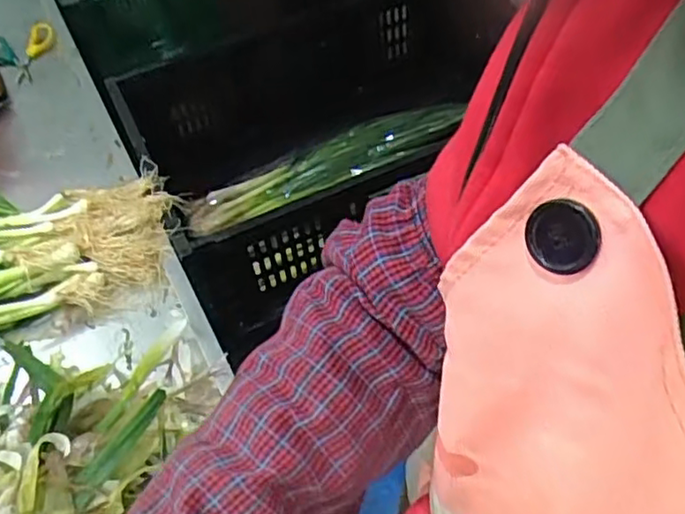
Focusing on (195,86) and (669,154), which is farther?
(195,86)

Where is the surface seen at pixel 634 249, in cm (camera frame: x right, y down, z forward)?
(8.6, -0.2, 19.1)

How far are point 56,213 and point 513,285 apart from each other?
59.2cm

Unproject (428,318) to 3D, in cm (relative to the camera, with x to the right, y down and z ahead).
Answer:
(4.3, 3.1, 32.6)

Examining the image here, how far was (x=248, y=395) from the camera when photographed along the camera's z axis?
0.327 m

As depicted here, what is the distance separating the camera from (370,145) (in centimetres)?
91.4

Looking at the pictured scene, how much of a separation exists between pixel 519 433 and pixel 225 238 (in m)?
0.466

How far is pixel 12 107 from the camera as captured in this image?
834 mm

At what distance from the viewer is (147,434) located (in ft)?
1.752

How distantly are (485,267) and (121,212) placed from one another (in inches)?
21.14

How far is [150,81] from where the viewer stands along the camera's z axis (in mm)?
798

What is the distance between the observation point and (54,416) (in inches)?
20.28

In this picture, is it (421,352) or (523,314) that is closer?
(523,314)

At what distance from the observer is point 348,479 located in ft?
1.068

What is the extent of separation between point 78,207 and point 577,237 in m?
0.603

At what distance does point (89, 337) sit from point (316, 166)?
1.246 ft

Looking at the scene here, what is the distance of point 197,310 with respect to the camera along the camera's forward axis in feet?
2.074

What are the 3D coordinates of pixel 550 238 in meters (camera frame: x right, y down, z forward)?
(0.066, -0.006, 0.206)

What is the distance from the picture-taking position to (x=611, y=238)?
0.195 m

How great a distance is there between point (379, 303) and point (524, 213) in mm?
130

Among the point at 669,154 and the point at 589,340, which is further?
the point at 589,340

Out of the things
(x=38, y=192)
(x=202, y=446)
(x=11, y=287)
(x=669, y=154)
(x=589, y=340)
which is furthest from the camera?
(x=38, y=192)

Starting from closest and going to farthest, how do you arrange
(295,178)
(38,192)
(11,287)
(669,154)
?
1. (669,154)
2. (11,287)
3. (38,192)
4. (295,178)
